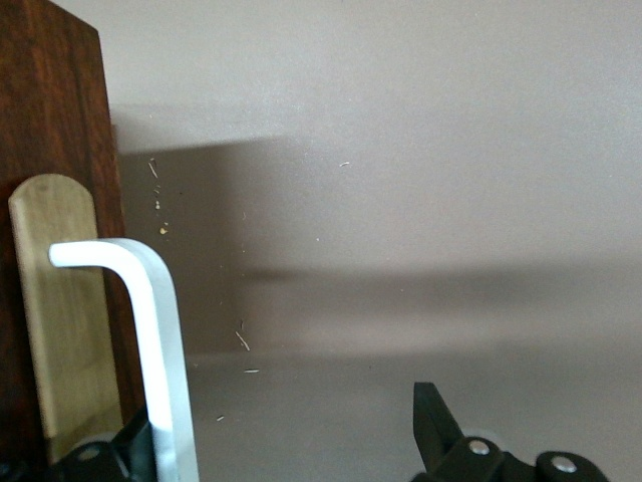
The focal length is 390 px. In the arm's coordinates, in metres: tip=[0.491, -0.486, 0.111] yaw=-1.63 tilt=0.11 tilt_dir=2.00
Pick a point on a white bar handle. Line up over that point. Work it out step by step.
White bar handle: at (150, 331)
Going straight down, the gripper lands at: (326, 306)
Gap right in the picture ≈ -0.035 m
Gap up in the picture ≈ 0.045 m (measured parallel to the ground, though from here the point appears below the landing spot)
Picture right, in the arm's axes = (cos(yaw), sin(yaw)) = (cos(-1.63), sin(-1.63)) = (-0.059, -0.998)
Picture up, in the arm's axes = (-sin(yaw), cos(yaw)) = (0.998, -0.059)
Move = gap right × picture right + gap up × picture up = -0.035 × (-0.059, -0.998) + 0.045 × (0.998, -0.059) = (0.047, 0.032) m
Goal = tip + move = (0.491, -0.486) + (0.047, 0.032) = (0.538, -0.454) m
Distance to move = √(0.047² + 0.032²) = 0.057 m
Already lined up (within 0.02 m)? 0.057 ≥ 0.02, so no
